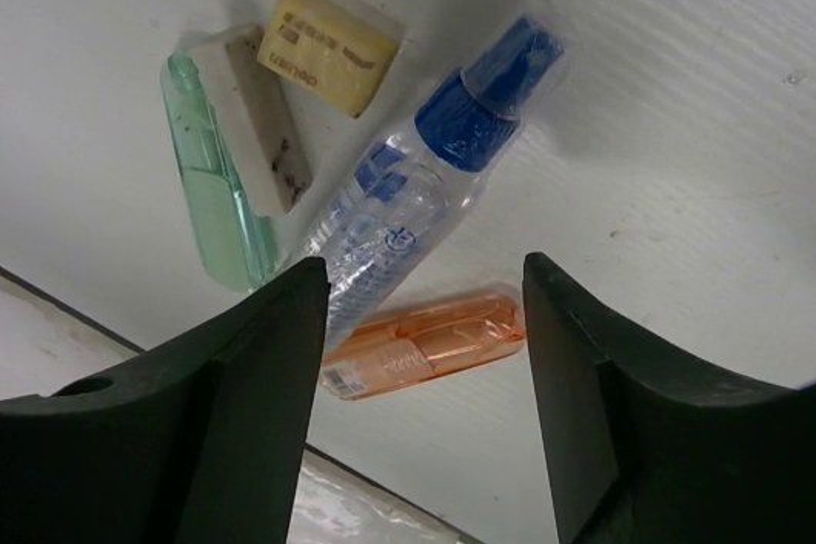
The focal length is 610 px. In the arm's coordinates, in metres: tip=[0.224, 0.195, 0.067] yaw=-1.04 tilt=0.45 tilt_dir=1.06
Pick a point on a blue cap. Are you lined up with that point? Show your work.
Blue cap: at (465, 124)
Spot straight below the gripper: (444, 226)
Gap right in the picture ≈ 0.006 m
Gap up in the picture ≈ 0.030 m
Picture right, in the arm's axes = (cos(yaw), sin(yaw)) = (cos(-1.04), sin(-1.04)) = (0.506, -0.862)
Picture up, in the arm's axes = (-sin(yaw), cos(yaw)) = (0.862, 0.506)
Move = gap right * picture right + gap up * picture up = 0.006 * (0.506, -0.862) + 0.030 * (0.862, 0.506) = (0.029, 0.010) m
New position = tip + move = (0.224, 0.195) + (0.029, 0.010) = (0.253, 0.205) m
Distance to move = sqrt(0.029^2 + 0.010^2) = 0.031 m
Lined up (within 0.02 m)? 0.031 >= 0.02, so no
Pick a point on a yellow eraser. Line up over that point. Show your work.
Yellow eraser: at (325, 51)
Spot straight below the gripper: (444, 226)
Gap right in the picture ≈ -0.035 m
Gap up in the picture ≈ 0.044 m
Picture right, in the arm's axes = (cos(yaw), sin(yaw)) = (cos(-1.04), sin(-1.04)) = (0.506, -0.862)
Picture up, in the arm's axes = (-sin(yaw), cos(yaw)) = (0.862, 0.506)
Move = gap right * picture right + gap up * picture up = -0.035 * (0.506, -0.862) + 0.044 * (0.862, 0.506) = (0.020, 0.052) m
New position = tip + move = (0.224, 0.195) + (0.020, 0.052) = (0.244, 0.247) m
Distance to move = sqrt(0.020^2 + 0.052^2) = 0.056 m
Lined up before moving (within 0.02 m)? 0.056 >= 0.02, so no
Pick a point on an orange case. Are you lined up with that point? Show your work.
Orange case: at (428, 342)
Spot straight below the gripper: (444, 226)
Gap right in the picture ≈ -0.011 m
Gap up in the picture ≈ -0.061 m
Picture right, in the arm's axes = (cos(yaw), sin(yaw)) = (cos(-1.04), sin(-1.04)) = (0.506, -0.862)
Picture up, in the arm's axes = (-sin(yaw), cos(yaw)) = (0.862, 0.506)
Move = gap right * picture right + gap up * picture up = -0.011 * (0.506, -0.862) + (-0.061) * (0.862, 0.506) = (-0.058, -0.021) m
New position = tip + move = (0.224, 0.195) + (-0.058, -0.021) = (0.166, 0.174) m
Distance to move = sqrt((-0.058)^2 + (-0.021)^2) = 0.062 m
Lined up (within 0.02 m)? 0.062 >= 0.02, so no
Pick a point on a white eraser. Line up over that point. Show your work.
White eraser: at (259, 117)
Spot straight below the gripper: (444, 226)
Gap right in the picture ≈ -0.056 m
Gap up in the picture ≈ 0.023 m
Picture right, in the arm's axes = (cos(yaw), sin(yaw)) = (cos(-1.04), sin(-1.04)) = (0.506, -0.862)
Picture up, in the arm's axes = (-sin(yaw), cos(yaw)) = (0.862, 0.506)
Move = gap right * picture right + gap up * picture up = -0.056 * (0.506, -0.862) + 0.023 * (0.862, 0.506) = (-0.009, 0.060) m
New position = tip + move = (0.224, 0.195) + (-0.009, 0.060) = (0.215, 0.255) m
Distance to move = sqrt((-0.009)^2 + 0.060^2) = 0.061 m
Lined up before moving (within 0.02 m)? 0.061 >= 0.02, so no
